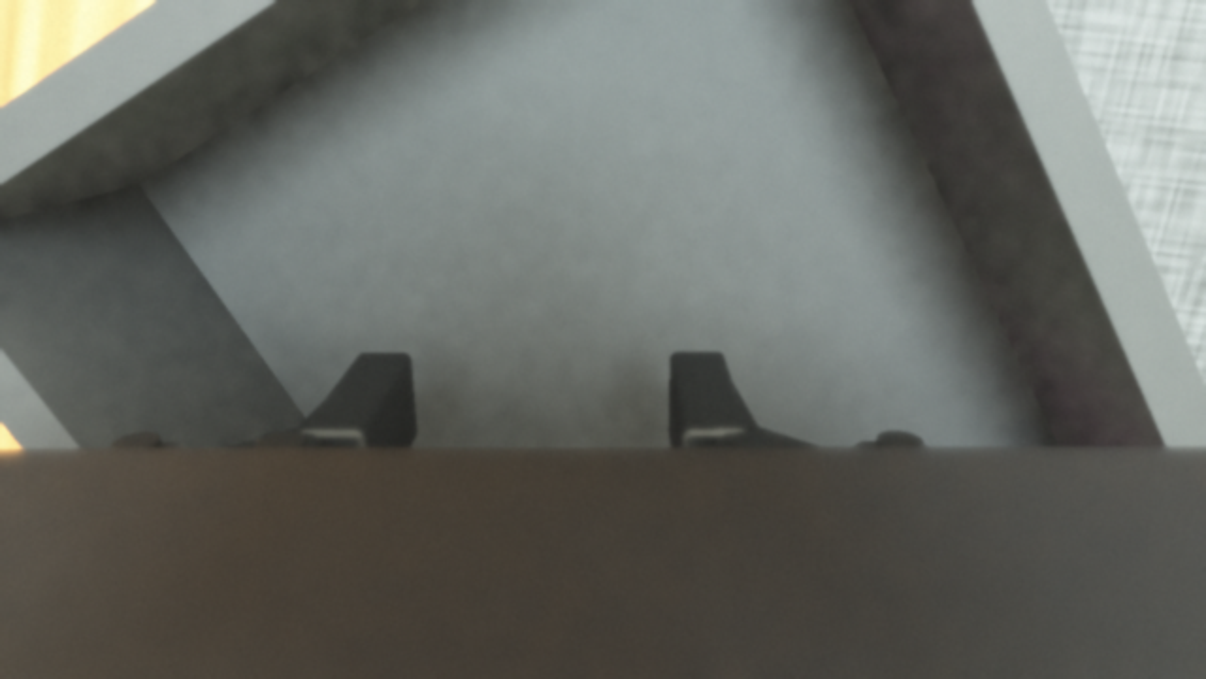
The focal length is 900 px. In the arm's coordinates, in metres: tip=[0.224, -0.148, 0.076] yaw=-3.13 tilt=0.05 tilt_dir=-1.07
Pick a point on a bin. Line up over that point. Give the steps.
Bin: pixel (581, 225)
Where the gripper would land: (566, 306)
Offset right in the picture: about 0.003 m
Offset up in the picture: about 0.015 m
Picture right, in the arm's axes = (cos(yaw), sin(yaw)) = (cos(-3.13), sin(-3.13)) = (-1.000, -0.012)
Picture up, in the arm's axes = (-sin(yaw), cos(yaw)) = (0.012, -1.000)
Move = offset right * picture right + offset up * picture up = 0.003 * (-1.000, -0.012) + 0.015 * (0.012, -1.000) = (-0.003, -0.015) m
Goal = tip + move = (0.224, -0.148) + (-0.003, -0.015) = (0.221, -0.163) m
Distance to move = sqrt((-0.003)^2 + (-0.015)^2) = 0.015 m
Lined up before moving (within 0.02 m)? 0.015 < 0.02, so yes
